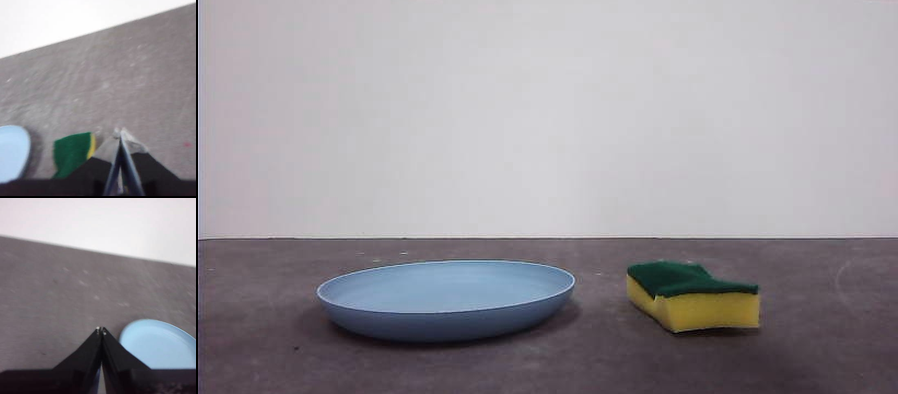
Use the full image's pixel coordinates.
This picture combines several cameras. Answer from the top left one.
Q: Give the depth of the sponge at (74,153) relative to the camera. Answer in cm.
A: It's about 36.7cm away.
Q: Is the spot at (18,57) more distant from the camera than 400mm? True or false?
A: True.
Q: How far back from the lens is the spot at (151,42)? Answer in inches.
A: The depth is 23.0in.
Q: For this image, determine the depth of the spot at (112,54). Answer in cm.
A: Its depth is about 61.7cm.
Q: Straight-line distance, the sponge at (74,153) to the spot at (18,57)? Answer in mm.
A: 621mm
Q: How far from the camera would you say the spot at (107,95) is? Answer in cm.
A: Approximately 48.3cm.
